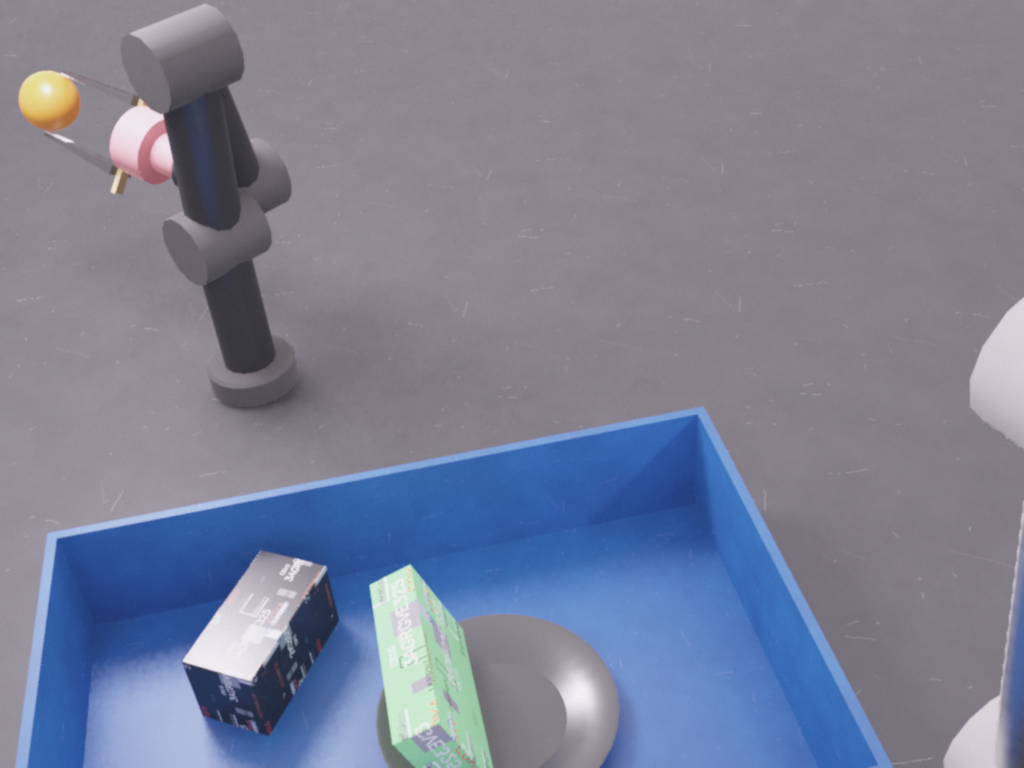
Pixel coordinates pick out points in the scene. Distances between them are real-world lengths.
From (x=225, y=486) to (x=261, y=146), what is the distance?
0.37m

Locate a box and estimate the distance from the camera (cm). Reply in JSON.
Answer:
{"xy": [262, 642], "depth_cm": 99.3}

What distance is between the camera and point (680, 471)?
115.3cm

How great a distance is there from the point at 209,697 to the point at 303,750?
0.298 feet

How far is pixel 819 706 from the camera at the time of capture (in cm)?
91.8

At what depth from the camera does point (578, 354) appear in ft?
4.56

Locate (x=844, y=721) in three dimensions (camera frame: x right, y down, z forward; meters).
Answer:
(0.241, 0.244, 0.868)

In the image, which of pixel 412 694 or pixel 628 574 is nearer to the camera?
pixel 412 694

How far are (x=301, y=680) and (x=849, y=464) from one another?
580 mm

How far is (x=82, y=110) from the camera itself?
2006mm

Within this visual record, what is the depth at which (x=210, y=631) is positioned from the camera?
3.300ft

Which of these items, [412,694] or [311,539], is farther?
[311,539]

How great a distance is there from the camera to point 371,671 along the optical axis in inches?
41.50

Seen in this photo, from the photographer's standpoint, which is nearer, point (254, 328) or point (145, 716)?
point (145, 716)

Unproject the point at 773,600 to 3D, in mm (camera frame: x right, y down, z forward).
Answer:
(215, 178, 985)

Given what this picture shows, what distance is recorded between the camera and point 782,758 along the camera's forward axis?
0.96 meters

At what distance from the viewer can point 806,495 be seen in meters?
1.19

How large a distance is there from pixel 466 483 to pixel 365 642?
16.9 cm
